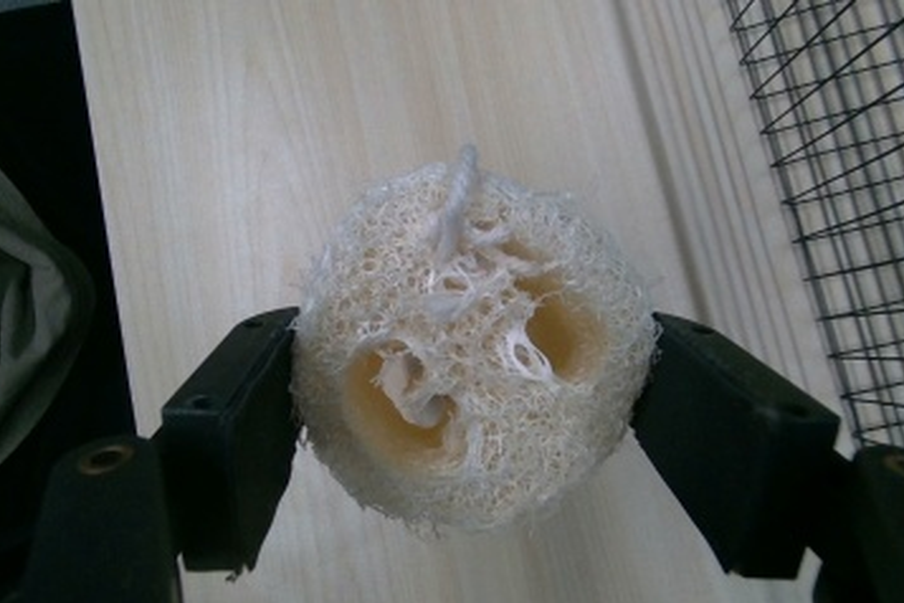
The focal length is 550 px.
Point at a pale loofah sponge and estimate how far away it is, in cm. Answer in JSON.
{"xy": [477, 330], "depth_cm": 7.6}
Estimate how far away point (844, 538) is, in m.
0.06
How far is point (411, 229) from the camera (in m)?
0.08
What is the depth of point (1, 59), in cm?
33.0
